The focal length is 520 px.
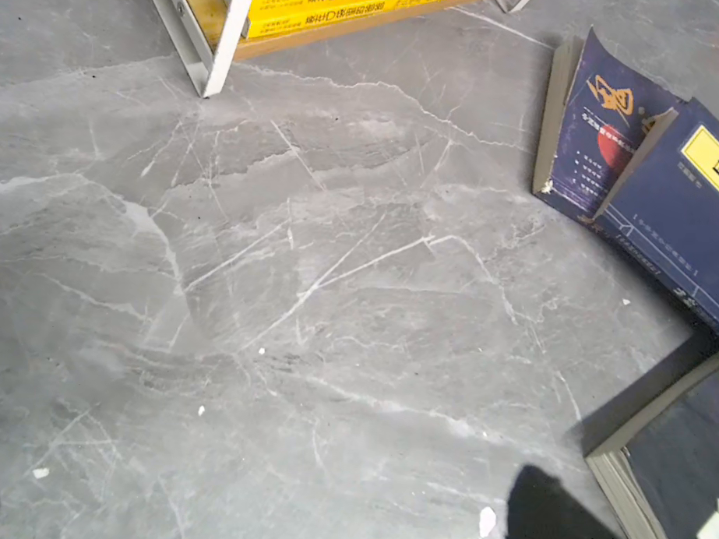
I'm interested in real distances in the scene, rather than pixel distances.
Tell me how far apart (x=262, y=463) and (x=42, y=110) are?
0.654 ft

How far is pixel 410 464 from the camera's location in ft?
0.933

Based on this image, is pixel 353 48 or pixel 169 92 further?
pixel 353 48

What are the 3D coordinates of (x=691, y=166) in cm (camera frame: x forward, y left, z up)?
(41.6, -22.6, 7.2)

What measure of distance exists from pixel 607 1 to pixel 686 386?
0.333 m

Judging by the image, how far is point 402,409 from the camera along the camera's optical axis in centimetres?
29.1

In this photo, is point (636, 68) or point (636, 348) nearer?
point (636, 348)

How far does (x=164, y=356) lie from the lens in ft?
0.785

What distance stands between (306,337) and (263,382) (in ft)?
0.105

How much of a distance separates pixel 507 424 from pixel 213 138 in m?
0.221

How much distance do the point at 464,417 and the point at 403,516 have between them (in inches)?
2.37

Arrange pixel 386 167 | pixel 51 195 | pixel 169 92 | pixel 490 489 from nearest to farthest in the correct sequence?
pixel 51 195, pixel 169 92, pixel 490 489, pixel 386 167

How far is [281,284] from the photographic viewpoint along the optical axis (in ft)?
0.912

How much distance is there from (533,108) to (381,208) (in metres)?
0.173

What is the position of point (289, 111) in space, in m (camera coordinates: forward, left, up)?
(0.314, 0.045, 0.092)

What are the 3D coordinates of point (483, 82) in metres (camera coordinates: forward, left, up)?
(0.405, -0.089, 0.133)

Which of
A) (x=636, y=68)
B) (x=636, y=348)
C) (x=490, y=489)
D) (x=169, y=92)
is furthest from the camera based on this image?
(x=636, y=68)

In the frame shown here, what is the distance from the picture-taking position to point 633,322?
1.291 feet

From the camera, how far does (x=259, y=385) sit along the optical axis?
10.13 inches

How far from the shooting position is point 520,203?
0.381m

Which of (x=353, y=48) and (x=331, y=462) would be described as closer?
(x=331, y=462)

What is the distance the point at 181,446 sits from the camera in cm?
23.3

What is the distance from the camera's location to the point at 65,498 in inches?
8.09
